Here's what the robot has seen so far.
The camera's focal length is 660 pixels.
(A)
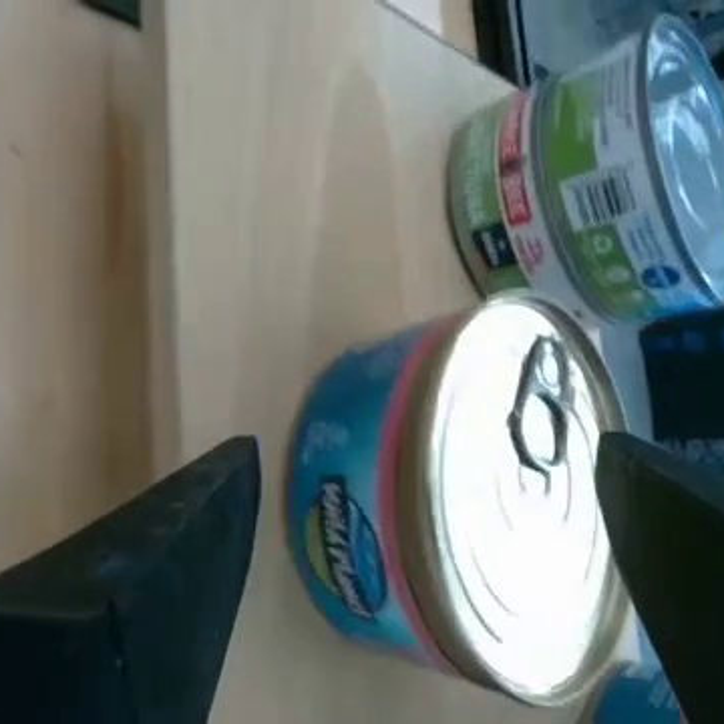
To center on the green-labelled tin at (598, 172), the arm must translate right.
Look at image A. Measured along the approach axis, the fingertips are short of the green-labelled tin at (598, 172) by 3 in.
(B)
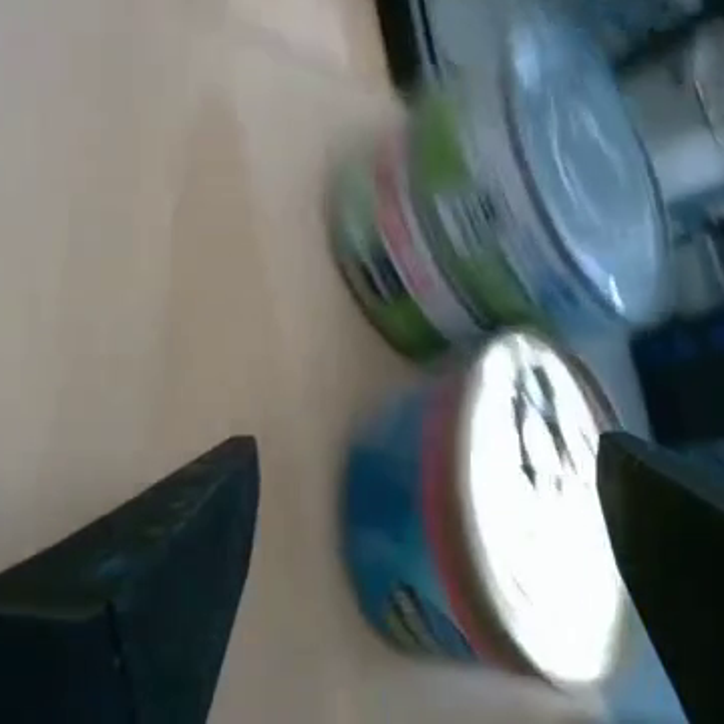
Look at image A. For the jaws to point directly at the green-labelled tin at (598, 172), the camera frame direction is up.
